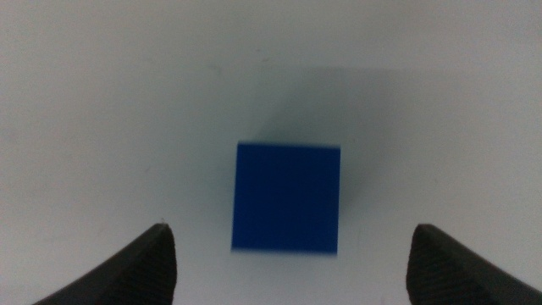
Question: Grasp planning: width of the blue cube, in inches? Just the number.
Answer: 1.9

